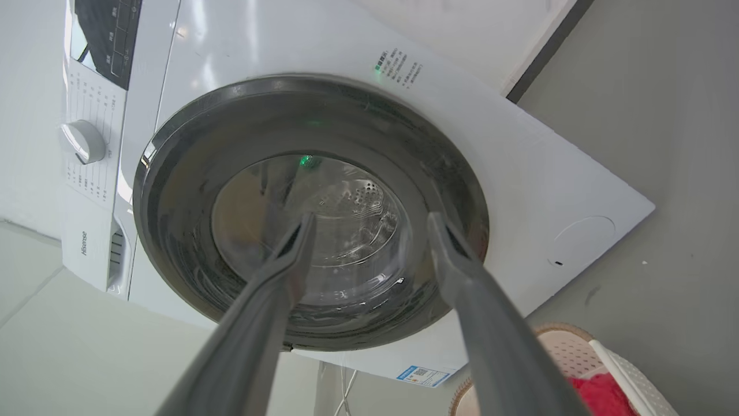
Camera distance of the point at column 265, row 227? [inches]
19.1
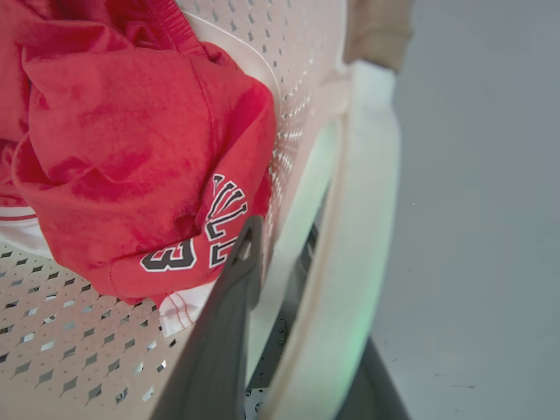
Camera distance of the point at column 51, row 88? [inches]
5.8
